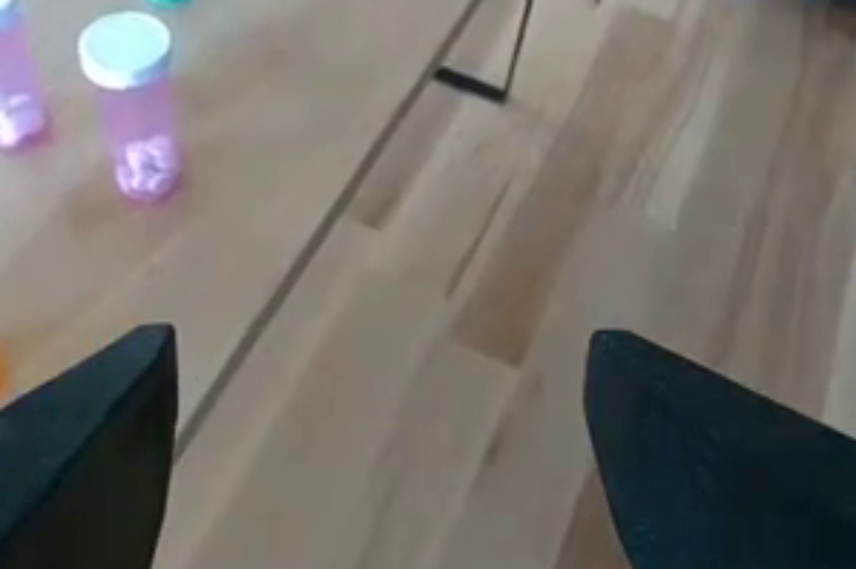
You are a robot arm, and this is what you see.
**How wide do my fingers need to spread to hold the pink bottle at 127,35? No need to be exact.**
Around 2 centimeters, I'd say.

